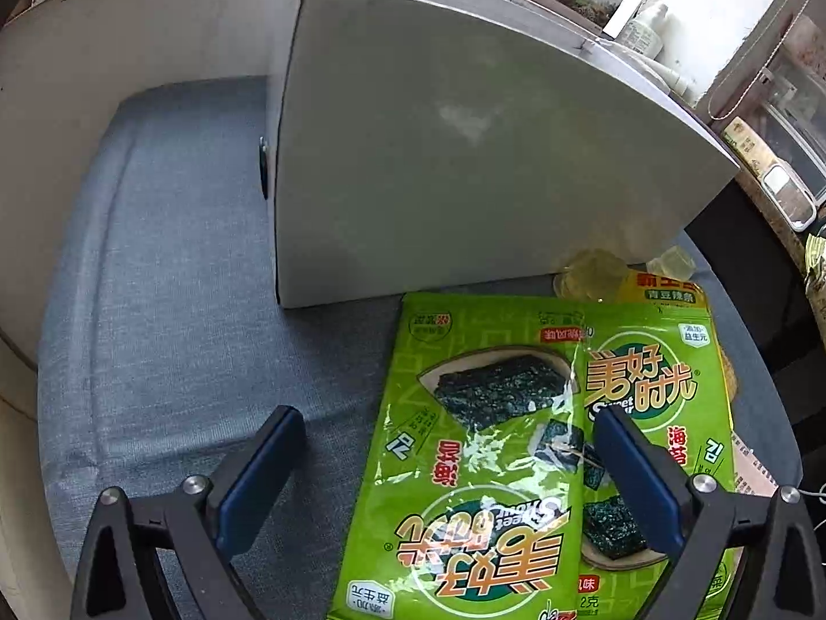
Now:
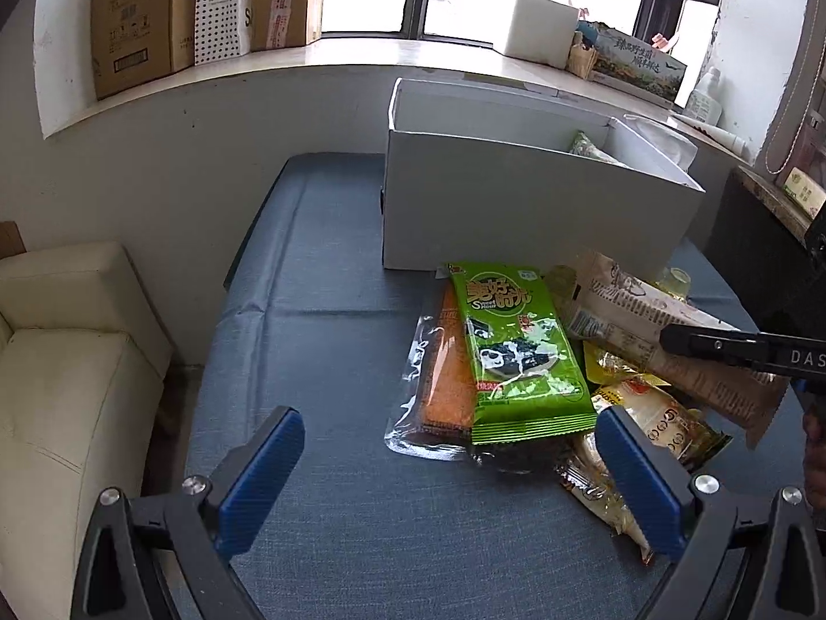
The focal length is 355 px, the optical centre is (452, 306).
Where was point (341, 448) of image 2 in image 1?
out of view
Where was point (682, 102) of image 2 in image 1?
[613, 30]
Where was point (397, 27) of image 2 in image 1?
out of view
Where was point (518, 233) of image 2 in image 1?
[537, 222]
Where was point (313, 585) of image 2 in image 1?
out of view
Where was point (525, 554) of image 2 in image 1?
out of view
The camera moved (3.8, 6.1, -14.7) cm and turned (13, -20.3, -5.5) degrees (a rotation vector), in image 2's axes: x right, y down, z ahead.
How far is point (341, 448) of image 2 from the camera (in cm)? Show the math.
Same point in image 1: out of view, so can't triangulate
Estimated depth ≈ 18.6 cm
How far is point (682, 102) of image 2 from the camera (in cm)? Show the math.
Same point in image 1: (613, 30)
Lens distortion: too large to triangulate
Estimated depth ≈ 77.0 cm
